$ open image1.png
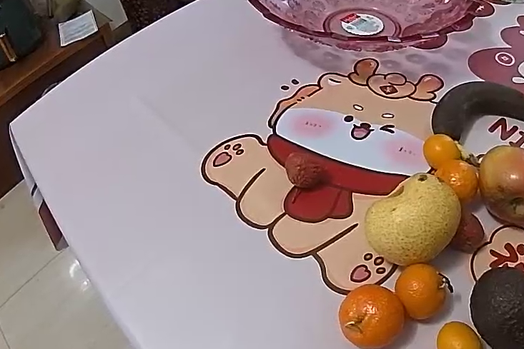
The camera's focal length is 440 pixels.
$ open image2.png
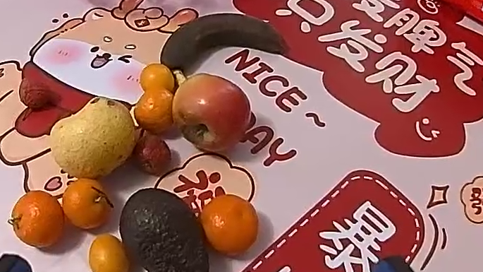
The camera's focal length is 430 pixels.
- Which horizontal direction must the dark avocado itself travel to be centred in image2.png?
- Right.
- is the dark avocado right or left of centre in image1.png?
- Right.
